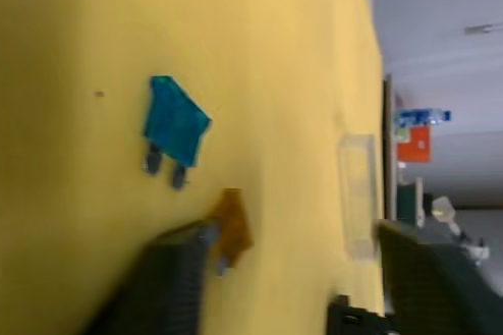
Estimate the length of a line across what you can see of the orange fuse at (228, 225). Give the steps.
Real size: about 2.1 cm
Edges: (221, 195), (238, 262)
Size in the image = sqrt((238 - 221)^2 + (262 - 195)^2) = 69 px
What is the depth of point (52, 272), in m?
0.062
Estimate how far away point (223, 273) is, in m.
0.105
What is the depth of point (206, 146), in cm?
10.6
